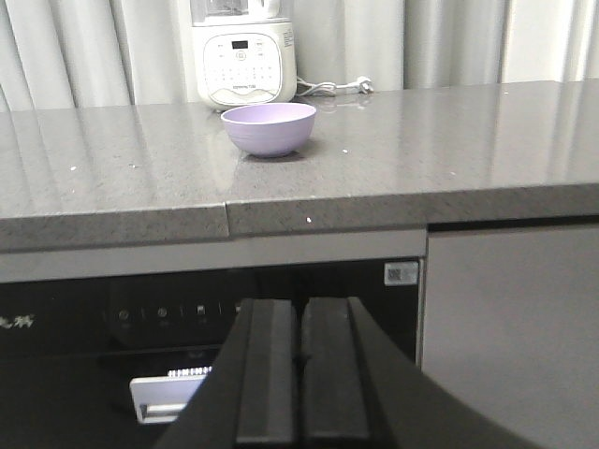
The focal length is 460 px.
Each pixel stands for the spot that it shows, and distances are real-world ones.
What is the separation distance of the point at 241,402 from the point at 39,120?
42.78 inches

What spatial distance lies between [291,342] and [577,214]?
52.7cm

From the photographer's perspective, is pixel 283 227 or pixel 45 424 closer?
pixel 283 227

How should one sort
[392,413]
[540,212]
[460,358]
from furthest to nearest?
[460,358] > [540,212] > [392,413]

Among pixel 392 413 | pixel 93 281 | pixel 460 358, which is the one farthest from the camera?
pixel 460 358

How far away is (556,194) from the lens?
0.51 m

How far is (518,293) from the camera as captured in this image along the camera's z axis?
1.863 ft

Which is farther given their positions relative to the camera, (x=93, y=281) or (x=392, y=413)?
(x=93, y=281)

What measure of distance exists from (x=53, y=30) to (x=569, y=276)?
111.7 centimetres

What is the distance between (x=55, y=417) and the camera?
0.64 metres

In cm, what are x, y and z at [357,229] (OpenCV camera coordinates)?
(6.4, 2.4, 53.3)

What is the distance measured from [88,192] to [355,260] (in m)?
0.33

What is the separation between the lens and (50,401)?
2.064ft

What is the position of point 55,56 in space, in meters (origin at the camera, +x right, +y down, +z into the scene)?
(-0.561, -0.348, 1.071)

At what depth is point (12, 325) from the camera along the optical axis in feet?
1.91

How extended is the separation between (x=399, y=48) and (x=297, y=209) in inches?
27.60

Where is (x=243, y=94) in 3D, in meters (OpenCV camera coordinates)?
(-0.112, -0.225, 0.910)

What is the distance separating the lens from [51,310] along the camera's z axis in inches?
22.60

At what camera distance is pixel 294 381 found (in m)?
0.09

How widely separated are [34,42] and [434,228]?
0.99m

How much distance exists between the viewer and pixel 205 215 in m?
0.51

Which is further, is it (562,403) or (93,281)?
(562,403)

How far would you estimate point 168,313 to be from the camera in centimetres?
58.1
